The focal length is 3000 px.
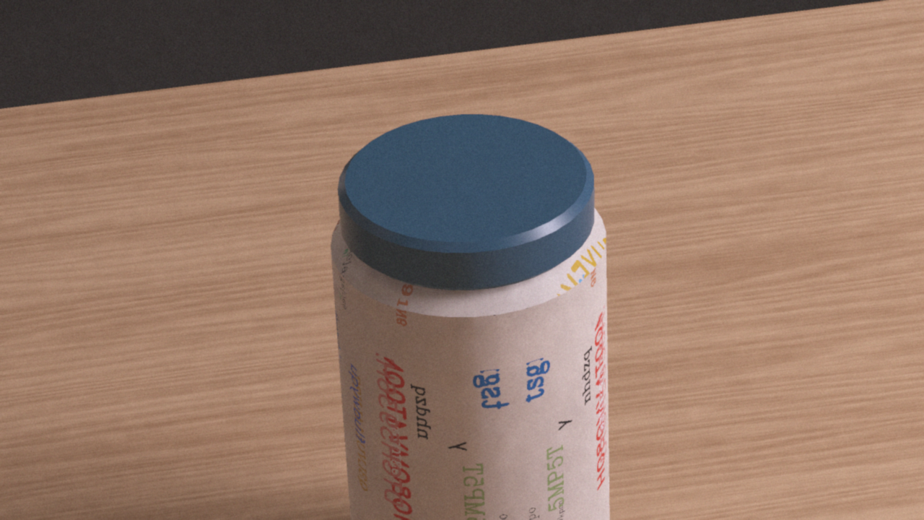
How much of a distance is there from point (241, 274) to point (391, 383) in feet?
0.756

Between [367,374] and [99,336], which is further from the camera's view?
[99,336]

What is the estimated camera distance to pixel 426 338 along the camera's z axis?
0.784 metres

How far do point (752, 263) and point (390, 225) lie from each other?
0.262 metres

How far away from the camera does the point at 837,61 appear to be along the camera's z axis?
1125 millimetres

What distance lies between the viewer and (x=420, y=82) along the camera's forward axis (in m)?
1.124

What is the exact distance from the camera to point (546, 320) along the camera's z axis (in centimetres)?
78.6

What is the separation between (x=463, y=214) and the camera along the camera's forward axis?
78.2 centimetres

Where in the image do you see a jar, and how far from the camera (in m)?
(472, 324), 0.779 m

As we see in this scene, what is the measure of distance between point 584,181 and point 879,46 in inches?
14.48

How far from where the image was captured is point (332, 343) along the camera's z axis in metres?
0.984

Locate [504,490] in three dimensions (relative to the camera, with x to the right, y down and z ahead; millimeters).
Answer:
(11, 62, 810)

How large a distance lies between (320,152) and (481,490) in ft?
0.979

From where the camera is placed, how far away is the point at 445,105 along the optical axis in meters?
1.109

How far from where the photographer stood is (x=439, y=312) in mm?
779

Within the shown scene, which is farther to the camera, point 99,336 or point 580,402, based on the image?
point 99,336

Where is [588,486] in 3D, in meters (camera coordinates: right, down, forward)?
(0.035, 0.063, 0.829)

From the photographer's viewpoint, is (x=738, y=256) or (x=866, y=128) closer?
(x=738, y=256)
